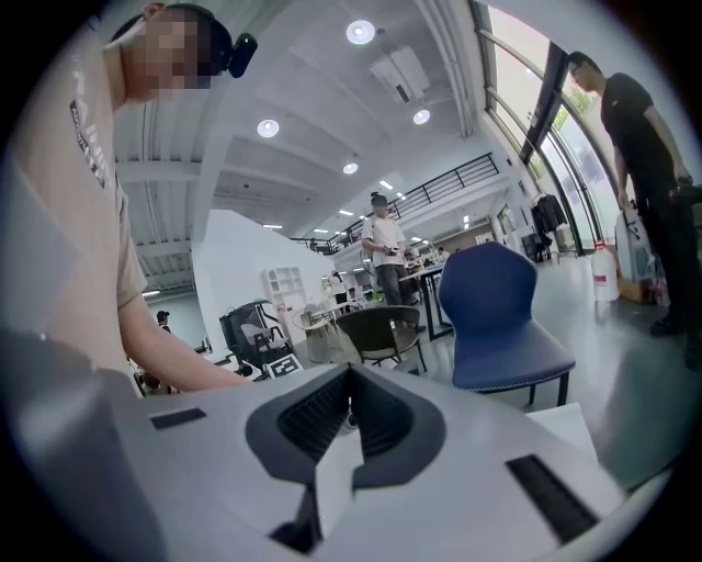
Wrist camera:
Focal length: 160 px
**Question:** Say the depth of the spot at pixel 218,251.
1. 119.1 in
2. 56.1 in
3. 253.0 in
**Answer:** 1

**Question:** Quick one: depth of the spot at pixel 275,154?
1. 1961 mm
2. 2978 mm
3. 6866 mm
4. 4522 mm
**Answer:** 4

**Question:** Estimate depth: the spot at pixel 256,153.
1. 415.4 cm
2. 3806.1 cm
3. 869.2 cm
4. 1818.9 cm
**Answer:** 1

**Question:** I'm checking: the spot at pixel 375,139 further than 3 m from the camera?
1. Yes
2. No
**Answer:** 1

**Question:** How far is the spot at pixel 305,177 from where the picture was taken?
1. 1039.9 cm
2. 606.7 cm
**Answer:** 2

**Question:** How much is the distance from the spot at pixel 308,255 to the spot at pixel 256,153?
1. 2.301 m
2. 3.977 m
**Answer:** 2

